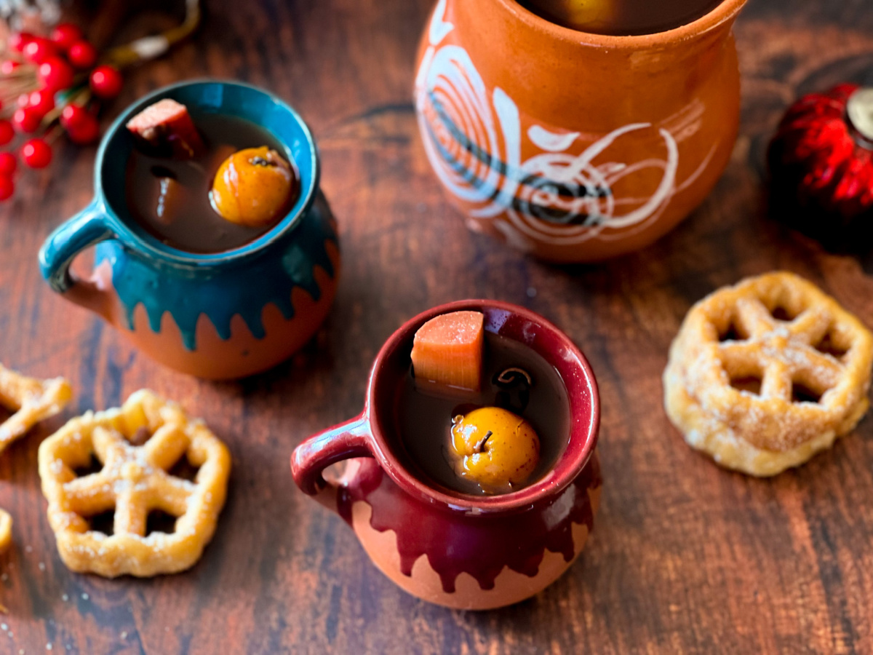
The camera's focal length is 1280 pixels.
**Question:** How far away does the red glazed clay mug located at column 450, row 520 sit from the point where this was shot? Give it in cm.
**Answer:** Around 44.7 centimetres.

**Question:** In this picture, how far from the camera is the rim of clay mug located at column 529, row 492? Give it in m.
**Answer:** 0.419 metres from the camera.

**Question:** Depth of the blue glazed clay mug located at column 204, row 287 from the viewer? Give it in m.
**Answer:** Depth: 0.498 metres.

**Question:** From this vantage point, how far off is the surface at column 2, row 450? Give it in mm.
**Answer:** Maybe 528 millimetres.

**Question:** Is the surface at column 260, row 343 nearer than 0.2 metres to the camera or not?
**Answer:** Nope

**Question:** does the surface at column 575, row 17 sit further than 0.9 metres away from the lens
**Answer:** Nope

